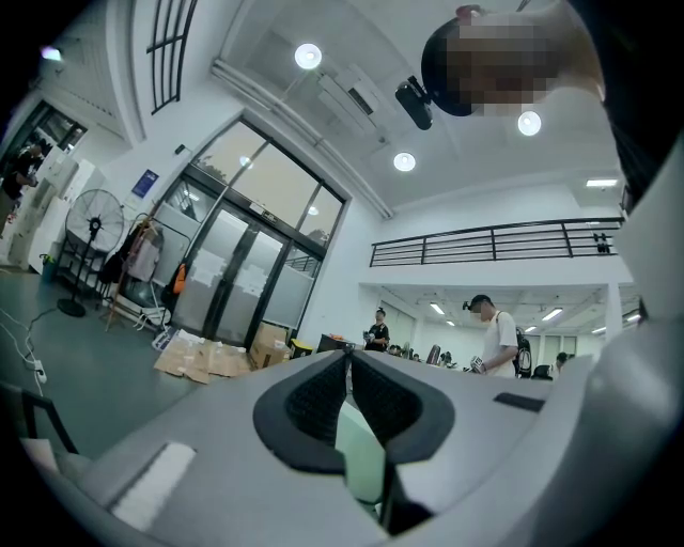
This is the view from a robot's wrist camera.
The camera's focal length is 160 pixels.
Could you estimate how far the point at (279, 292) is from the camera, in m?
Around 3.014 meters.
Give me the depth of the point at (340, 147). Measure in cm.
347.5 centimeters from the camera.
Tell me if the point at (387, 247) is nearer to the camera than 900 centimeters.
Yes
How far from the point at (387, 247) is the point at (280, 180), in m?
It's about 2.999 meters.
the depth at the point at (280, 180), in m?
Looks like 3.043 meters.
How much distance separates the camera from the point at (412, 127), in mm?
2747 millimeters or so.
